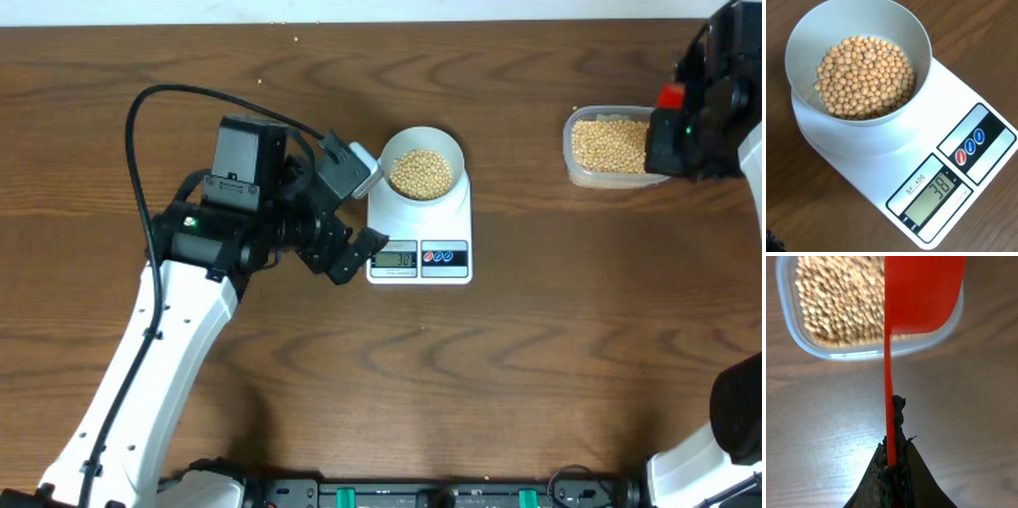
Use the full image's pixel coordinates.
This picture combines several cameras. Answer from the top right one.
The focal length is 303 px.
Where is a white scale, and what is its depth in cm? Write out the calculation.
Position in the image: (947, 99)
Edge pixels: (851, 183), (952, 74)
Size in the image = √((952 - 851)² + (183 - 74)²) = 149 px
Real size ≈ 15.1 cm
Depth = focal length × real size / size in the image = 303 × 15.1 / 149 = 30.7 cm
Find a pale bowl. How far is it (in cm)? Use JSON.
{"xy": [804, 43], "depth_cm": 26.0}
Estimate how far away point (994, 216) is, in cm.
30.3
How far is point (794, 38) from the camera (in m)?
0.249
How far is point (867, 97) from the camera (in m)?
0.273
